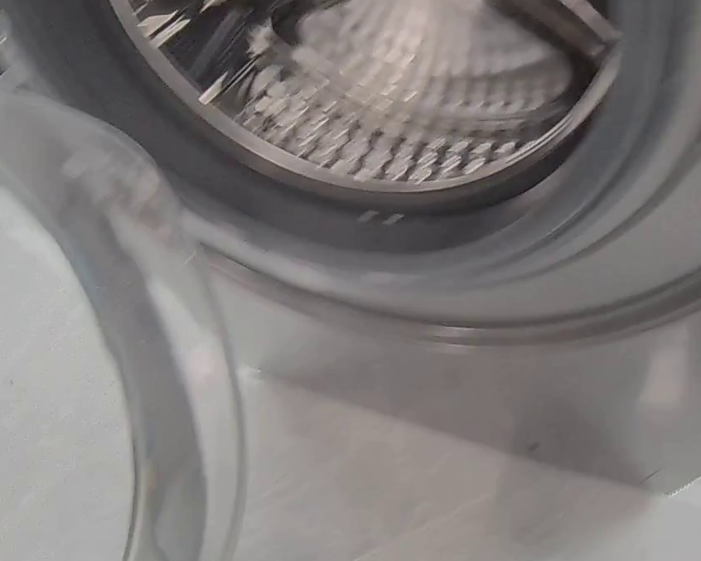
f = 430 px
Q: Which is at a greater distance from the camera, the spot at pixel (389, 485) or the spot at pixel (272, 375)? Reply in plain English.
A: My answer is the spot at pixel (272, 375).
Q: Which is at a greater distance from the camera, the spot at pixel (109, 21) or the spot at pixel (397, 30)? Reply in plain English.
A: My answer is the spot at pixel (397, 30).
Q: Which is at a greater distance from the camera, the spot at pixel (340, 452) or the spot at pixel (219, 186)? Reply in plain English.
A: My answer is the spot at pixel (340, 452).
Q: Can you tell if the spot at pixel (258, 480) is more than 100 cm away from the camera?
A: no
